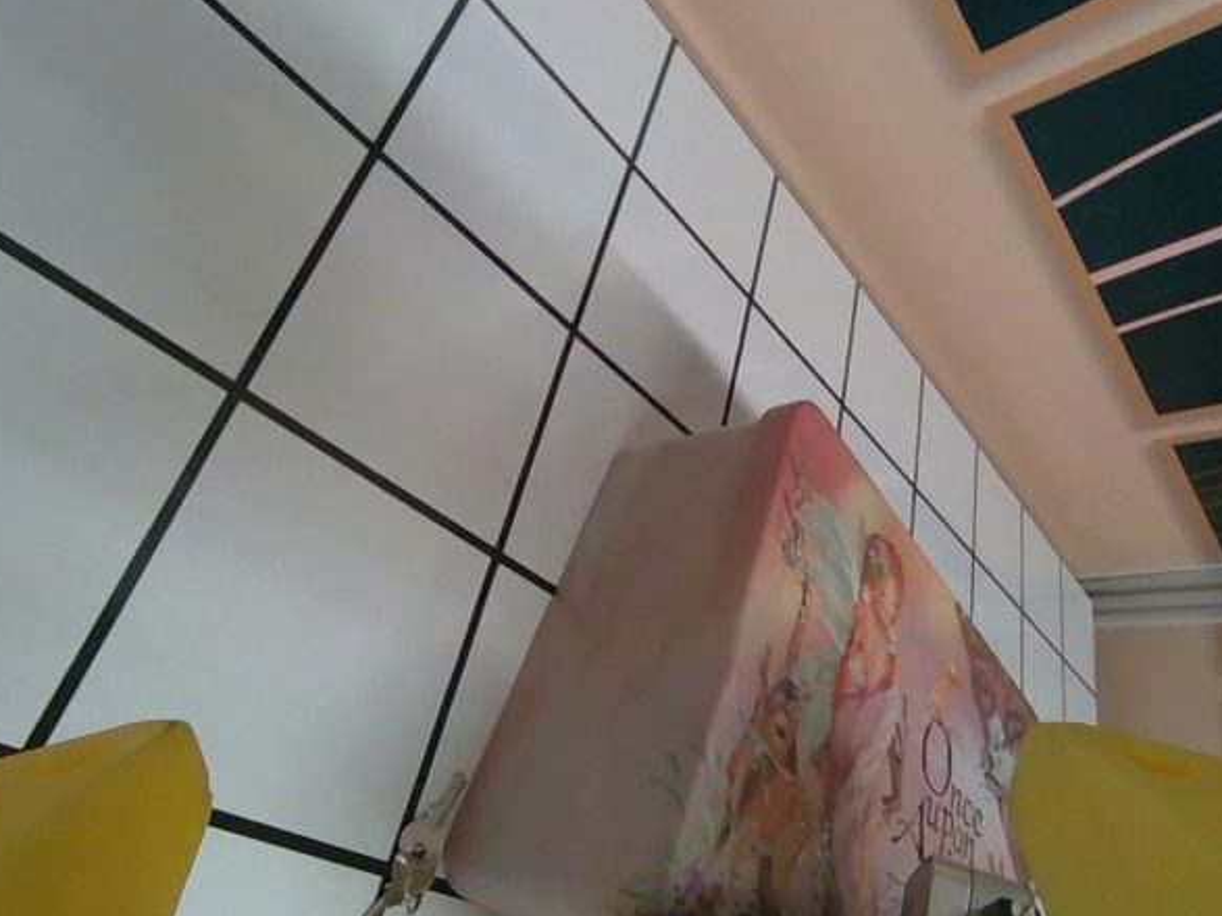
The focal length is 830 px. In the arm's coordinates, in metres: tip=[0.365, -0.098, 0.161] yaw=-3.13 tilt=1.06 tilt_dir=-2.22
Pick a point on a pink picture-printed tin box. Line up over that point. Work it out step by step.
Pink picture-printed tin box: pixel (760, 717)
Where the gripper would land: (127, 734)
Offset right in the picture ≈ 0.131 m
Offset up in the picture ≈ 0.005 m
Picture right, in the arm's axes = (cos(yaw), sin(yaw)) = (cos(-3.13), sin(-3.13)) = (-1.000, -0.012)
Picture up, in the arm's axes = (-sin(yaw), cos(yaw)) = (0.012, -1.000)
Move = offset right × picture right + offset up × picture up = 0.131 × (-1.000, -0.012) + 0.005 × (0.012, -1.000) = (-0.131, -0.007) m
Goal = tip + move = (0.365, -0.098) + (-0.131, -0.007) = (0.234, -0.105) m
Length of the move = √((-0.131)² + (-0.007)²) = 0.131 m
Lined up already (within 0.02 m)? 0.131 ≥ 0.02, so no
